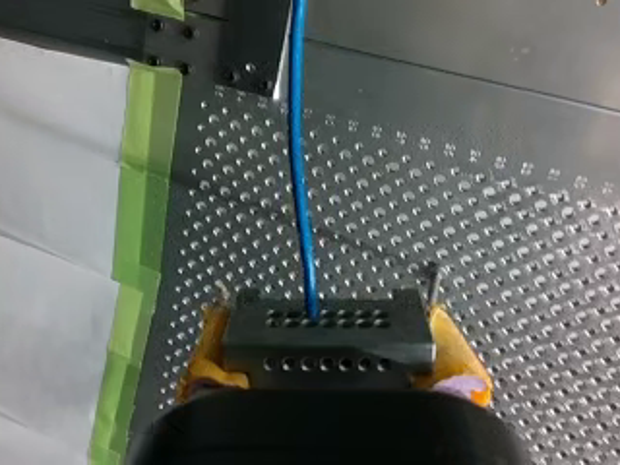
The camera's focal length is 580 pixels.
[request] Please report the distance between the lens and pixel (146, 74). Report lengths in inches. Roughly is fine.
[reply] 20 inches.
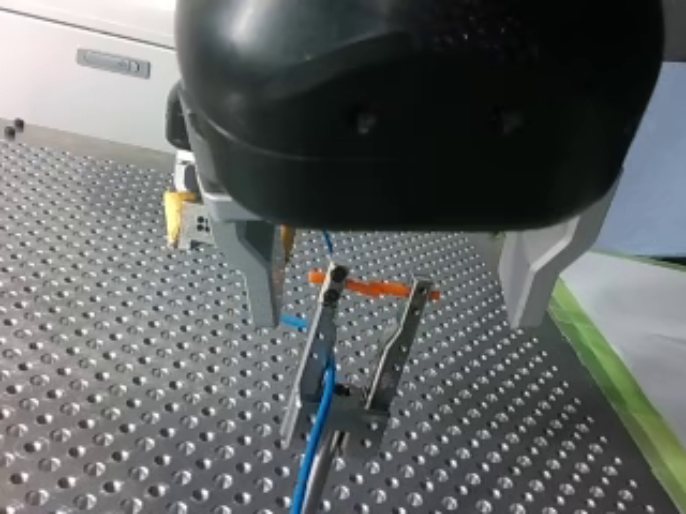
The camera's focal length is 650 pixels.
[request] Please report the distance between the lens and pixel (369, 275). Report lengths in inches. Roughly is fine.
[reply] 23 inches.
